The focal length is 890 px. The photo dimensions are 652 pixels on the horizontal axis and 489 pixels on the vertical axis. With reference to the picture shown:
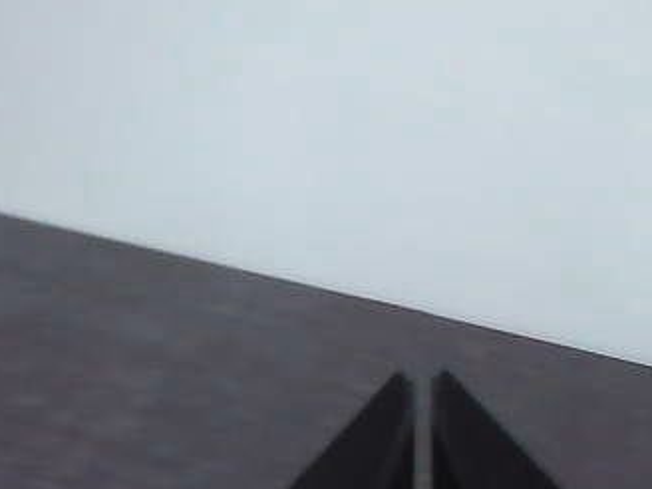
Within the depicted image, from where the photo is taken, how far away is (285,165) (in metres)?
0.747

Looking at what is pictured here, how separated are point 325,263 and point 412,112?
0.157m

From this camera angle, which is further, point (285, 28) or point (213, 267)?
point (213, 267)

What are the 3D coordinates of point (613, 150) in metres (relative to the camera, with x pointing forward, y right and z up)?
(0.657, 0.217, 0.071)

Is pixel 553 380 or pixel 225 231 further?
pixel 225 231

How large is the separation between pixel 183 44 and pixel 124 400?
0.286 metres

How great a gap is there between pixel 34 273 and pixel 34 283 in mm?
16

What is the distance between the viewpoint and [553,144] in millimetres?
669

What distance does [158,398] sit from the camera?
2.082 feet

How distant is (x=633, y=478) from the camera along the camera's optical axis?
1.964ft

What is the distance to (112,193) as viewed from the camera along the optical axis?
0.809 metres

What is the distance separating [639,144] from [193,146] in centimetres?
36.4

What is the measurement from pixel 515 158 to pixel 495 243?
74 mm

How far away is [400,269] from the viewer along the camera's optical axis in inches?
29.50

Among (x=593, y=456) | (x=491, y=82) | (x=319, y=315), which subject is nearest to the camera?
(x=593, y=456)

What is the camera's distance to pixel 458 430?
0.332 ft

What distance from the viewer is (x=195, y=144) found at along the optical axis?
76.4 centimetres

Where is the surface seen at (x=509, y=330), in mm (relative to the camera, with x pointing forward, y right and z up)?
(743, 153, -73)

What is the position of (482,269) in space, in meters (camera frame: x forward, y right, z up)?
(0.726, 0.127, -0.021)

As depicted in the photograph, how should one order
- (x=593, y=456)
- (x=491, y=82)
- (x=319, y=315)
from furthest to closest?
(x=319, y=315)
(x=491, y=82)
(x=593, y=456)

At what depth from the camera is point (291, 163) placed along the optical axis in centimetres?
74.5

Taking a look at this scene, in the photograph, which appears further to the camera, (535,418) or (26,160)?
(26,160)

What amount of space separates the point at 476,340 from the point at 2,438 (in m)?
0.355
